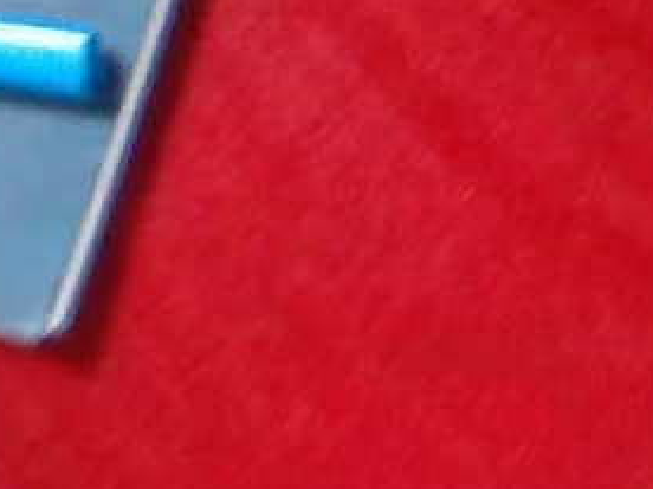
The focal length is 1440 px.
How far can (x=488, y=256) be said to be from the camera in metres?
0.377

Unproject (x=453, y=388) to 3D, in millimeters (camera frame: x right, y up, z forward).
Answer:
(33, -38, 379)

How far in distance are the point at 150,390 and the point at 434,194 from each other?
9.1cm

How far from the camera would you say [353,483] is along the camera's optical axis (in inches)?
15.04

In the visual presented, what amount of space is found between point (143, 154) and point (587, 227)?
118 millimetres

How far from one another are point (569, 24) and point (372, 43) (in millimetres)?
51

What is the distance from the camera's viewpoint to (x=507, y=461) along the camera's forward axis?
0.378 metres

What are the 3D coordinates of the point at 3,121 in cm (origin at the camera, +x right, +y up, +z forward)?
(-8.1, 3.1, 37.6)

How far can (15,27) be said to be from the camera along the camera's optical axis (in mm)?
361

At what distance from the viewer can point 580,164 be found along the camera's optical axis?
0.374m

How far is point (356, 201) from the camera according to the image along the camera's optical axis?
0.381m

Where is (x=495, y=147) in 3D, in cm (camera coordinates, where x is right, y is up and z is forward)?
(4.4, 2.6, 37.7)

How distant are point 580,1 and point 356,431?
0.127 m

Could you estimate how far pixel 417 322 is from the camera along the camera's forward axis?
38.0 cm

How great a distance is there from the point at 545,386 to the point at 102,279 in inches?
4.72

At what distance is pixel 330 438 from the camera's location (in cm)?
38.2

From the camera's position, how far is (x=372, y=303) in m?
0.381

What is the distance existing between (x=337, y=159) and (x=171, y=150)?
43 mm
